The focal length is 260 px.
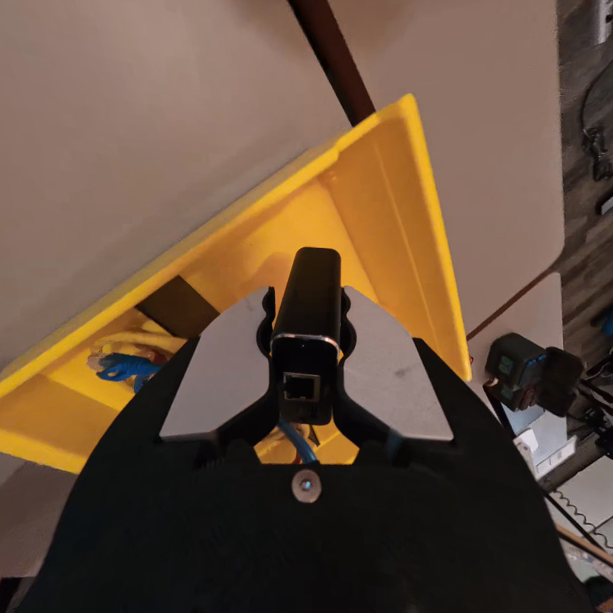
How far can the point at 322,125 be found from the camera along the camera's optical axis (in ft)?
0.60

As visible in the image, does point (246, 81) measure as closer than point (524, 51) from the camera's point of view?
Yes

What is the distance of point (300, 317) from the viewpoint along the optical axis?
85mm

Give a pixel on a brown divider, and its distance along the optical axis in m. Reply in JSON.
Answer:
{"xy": [179, 308], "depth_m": 0.167}

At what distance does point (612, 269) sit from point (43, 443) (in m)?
2.91

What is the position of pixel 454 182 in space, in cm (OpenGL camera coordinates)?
(13.9, 11.7, -24.2)

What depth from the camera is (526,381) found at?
1.297 feet

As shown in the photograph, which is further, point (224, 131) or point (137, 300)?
point (224, 131)

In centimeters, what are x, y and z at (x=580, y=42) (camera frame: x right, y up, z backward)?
(103.1, 99.2, -96.7)

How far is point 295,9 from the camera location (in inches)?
6.07

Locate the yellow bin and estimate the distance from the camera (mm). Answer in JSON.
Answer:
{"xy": [381, 199], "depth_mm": 151}

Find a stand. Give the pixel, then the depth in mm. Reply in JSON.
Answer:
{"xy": [527, 371], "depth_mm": 380}

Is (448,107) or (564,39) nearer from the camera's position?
(448,107)

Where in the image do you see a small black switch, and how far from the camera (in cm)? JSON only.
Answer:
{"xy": [306, 358], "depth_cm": 8.3}

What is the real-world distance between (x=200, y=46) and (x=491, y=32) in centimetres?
20.9

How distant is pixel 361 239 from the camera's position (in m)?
0.21

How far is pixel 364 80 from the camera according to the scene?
17.8 cm

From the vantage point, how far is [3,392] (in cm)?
9.8

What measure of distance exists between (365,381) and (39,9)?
0.722ft

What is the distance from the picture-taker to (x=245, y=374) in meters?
0.08
